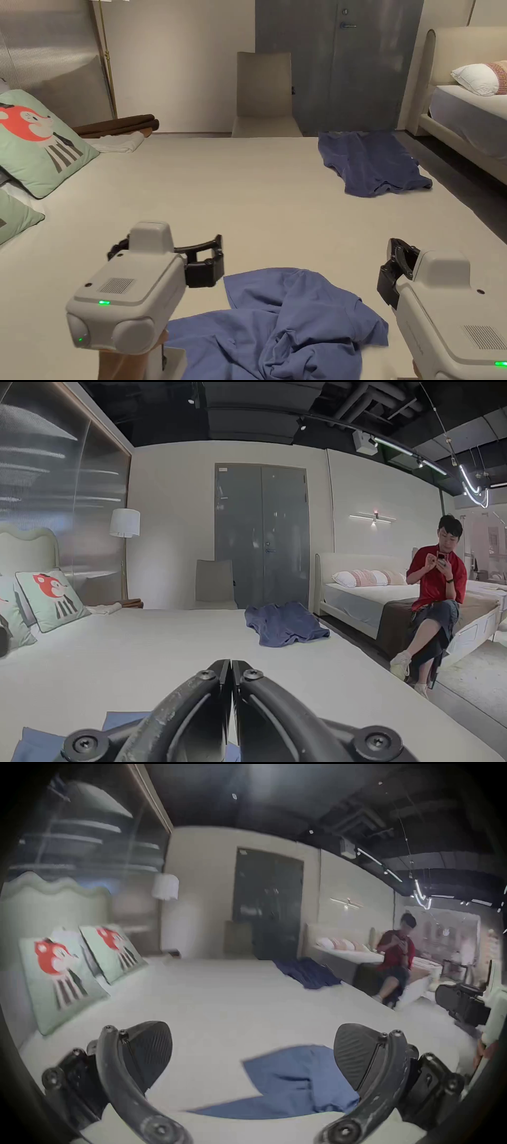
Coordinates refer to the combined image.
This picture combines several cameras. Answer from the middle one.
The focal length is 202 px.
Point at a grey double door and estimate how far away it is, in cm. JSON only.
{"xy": [262, 535], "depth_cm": 288.5}
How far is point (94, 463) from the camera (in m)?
1.769
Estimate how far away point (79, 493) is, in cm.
160.7
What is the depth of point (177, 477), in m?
2.725
